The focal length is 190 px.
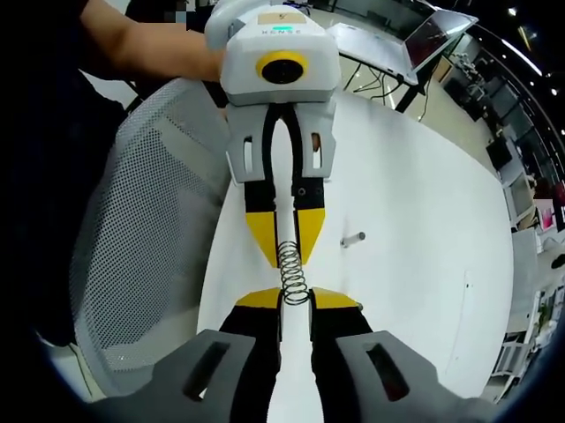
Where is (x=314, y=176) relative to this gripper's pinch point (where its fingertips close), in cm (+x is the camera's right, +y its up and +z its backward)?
(1.4, 8.6, -0.7)

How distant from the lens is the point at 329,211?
297mm

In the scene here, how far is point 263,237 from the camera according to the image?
13.9 cm

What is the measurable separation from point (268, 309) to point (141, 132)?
0.223 metres

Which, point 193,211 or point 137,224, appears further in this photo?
point 193,211

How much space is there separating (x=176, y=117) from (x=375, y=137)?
39.7 centimetres

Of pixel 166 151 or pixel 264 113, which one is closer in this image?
pixel 264 113

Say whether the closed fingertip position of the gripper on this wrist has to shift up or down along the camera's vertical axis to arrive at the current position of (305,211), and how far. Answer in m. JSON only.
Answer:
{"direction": "up", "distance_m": 0.061}

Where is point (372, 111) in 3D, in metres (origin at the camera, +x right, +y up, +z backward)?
(0.224, 0.265, -0.416)

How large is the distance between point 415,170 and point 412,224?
14.3cm

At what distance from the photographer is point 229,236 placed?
26.4 centimetres

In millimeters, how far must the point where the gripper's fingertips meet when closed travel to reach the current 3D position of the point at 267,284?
133

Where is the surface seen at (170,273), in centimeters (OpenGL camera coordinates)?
(-17.1, -9.1, -22.0)

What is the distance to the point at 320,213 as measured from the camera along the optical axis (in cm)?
13.7

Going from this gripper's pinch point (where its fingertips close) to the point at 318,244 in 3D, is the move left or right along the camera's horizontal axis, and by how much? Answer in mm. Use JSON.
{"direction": "right", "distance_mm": 39}

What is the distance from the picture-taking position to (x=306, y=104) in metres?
0.115

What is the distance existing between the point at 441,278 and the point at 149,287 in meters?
0.521

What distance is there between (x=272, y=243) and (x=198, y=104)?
0.223 meters

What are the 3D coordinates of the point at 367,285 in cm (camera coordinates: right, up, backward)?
(12.4, -11.9, -26.3)

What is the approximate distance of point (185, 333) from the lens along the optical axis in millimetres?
213

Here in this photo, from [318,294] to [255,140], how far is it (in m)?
0.106

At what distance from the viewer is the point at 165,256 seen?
0.698 feet

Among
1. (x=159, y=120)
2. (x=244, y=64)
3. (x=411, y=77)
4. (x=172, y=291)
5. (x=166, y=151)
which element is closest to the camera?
(x=244, y=64)

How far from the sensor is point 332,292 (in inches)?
3.91

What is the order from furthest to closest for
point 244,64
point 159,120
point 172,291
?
point 172,291 → point 159,120 → point 244,64

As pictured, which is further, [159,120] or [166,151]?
[166,151]

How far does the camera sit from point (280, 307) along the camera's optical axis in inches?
3.41
